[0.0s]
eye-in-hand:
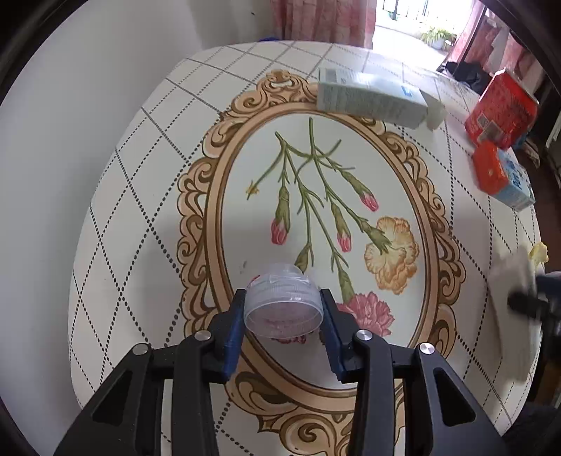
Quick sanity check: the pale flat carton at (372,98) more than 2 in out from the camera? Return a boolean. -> True
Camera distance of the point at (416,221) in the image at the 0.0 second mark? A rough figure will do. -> 5 in.
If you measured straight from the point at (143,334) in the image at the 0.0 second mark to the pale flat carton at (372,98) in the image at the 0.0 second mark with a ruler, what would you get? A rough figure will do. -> 10 in.
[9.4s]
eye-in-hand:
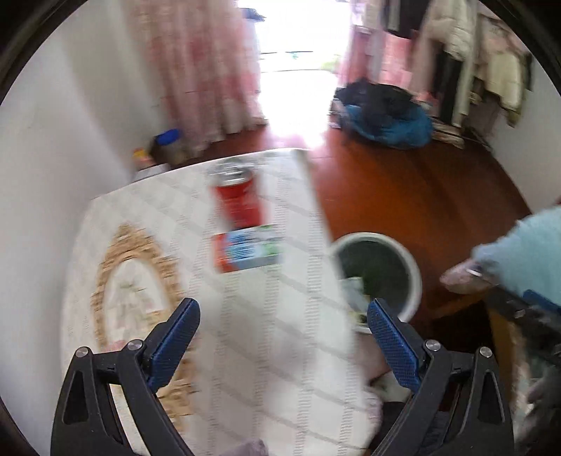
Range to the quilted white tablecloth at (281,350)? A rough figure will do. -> 10 in.
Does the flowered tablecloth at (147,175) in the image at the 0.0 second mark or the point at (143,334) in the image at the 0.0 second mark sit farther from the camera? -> The flowered tablecloth at (147,175) in the image at the 0.0 second mark.
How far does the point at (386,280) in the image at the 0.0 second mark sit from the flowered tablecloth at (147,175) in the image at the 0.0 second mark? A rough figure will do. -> 8 in.
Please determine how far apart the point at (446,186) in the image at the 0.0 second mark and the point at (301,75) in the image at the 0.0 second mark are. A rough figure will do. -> 8 in.
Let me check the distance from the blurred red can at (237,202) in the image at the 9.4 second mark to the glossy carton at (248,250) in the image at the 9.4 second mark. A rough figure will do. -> 3 in.
